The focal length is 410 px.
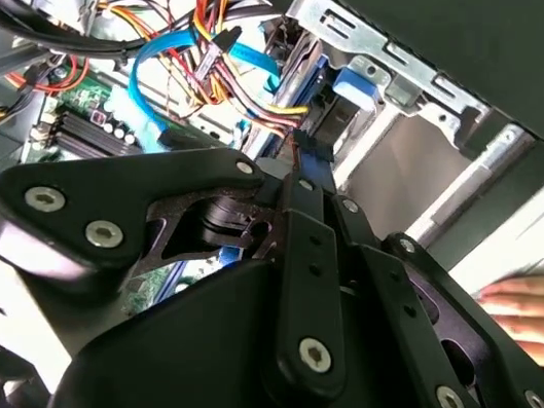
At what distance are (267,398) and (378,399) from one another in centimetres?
2.1

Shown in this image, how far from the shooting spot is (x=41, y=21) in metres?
0.216

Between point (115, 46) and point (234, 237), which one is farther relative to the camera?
point (115, 46)

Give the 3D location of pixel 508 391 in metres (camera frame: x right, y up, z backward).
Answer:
(0.047, -0.037, -0.081)

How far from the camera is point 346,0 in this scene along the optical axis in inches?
5.03

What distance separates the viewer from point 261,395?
63mm

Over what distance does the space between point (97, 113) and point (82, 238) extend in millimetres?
283

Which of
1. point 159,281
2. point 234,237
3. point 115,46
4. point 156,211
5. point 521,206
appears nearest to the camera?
point 156,211

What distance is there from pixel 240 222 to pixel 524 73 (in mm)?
110

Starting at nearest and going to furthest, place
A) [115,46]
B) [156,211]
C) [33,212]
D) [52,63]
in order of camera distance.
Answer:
[33,212] → [156,211] → [115,46] → [52,63]

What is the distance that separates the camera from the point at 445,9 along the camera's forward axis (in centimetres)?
12.6

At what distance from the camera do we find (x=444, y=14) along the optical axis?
0.417ft

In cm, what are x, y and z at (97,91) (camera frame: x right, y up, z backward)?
(-13.6, 8.7, -31.5)

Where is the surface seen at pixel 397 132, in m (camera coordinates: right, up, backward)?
(0.095, 0.055, -0.304)

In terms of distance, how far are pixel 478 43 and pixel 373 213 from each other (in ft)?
0.517

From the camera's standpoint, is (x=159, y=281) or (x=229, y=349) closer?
(x=229, y=349)

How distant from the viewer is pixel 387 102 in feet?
0.529

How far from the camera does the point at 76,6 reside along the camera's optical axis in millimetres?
241

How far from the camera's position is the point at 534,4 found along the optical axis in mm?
123

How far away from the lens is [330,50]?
162mm

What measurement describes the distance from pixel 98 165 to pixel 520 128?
0.148 m

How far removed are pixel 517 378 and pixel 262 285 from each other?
56mm
